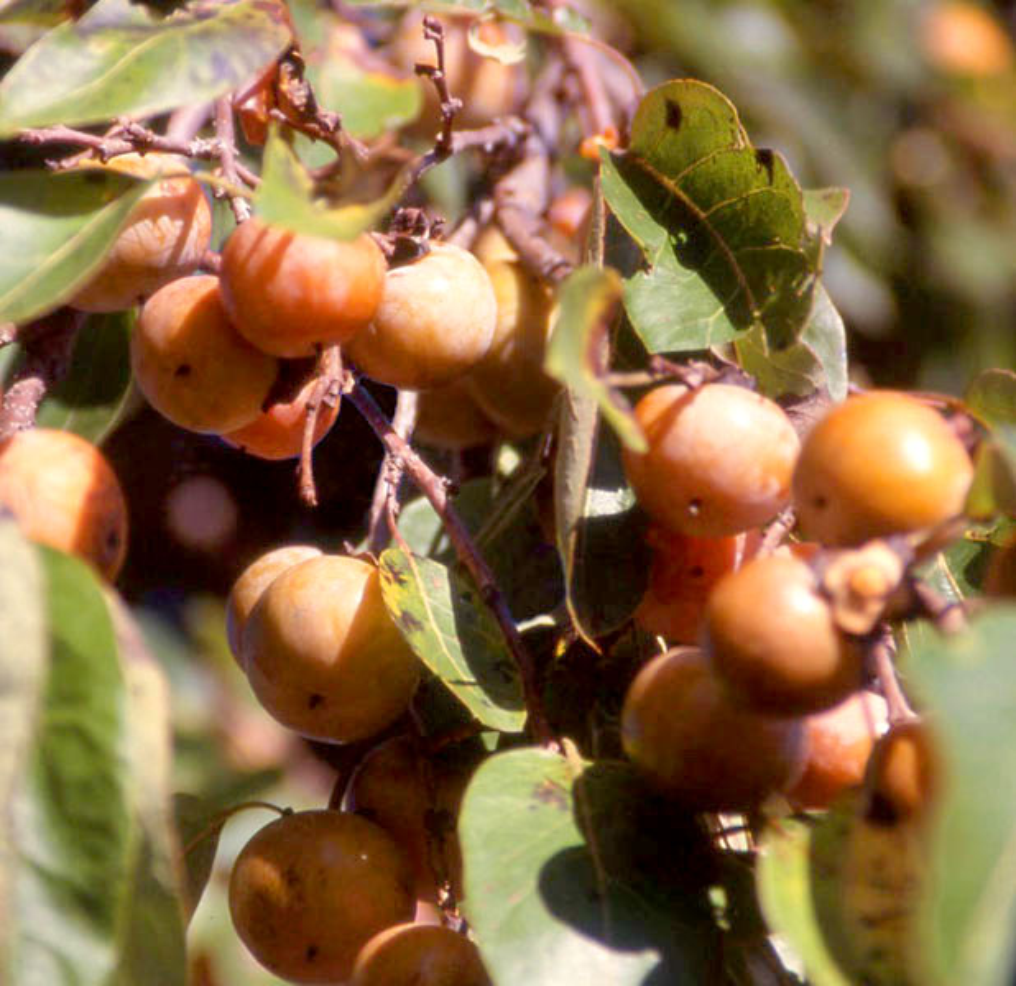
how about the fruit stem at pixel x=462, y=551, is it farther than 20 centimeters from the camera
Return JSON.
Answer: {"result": true}
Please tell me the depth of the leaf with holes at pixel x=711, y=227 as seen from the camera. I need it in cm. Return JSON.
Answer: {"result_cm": 38.6}
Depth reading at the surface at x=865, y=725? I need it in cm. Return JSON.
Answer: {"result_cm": 32.8}
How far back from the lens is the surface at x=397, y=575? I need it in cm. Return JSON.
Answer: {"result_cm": 35.6}
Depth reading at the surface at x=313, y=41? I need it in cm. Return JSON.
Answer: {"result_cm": 33.6}
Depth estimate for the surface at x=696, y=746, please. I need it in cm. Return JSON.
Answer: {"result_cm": 31.6}
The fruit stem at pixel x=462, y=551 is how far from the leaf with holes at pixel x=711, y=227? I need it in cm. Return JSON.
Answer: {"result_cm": 8.2}
